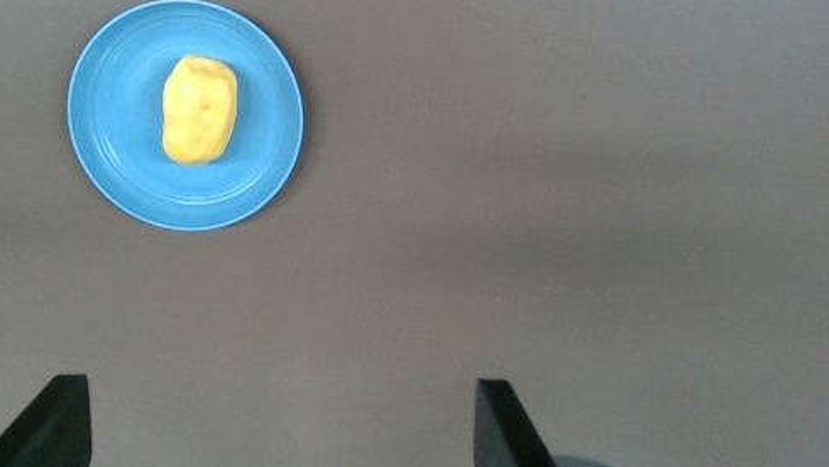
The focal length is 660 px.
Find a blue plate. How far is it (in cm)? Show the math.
Pixel: (122, 68)
Edge pixels: (68, 114), (301, 114)
Size in pixels = 301 - 68 = 233 px
Actual size: about 19.9 cm
Distance = focal length * actual size / size in pixels = 660 * 19.9 / 233 = 56.4 cm
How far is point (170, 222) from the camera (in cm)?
58.0
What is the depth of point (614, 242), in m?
0.603
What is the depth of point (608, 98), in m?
0.573
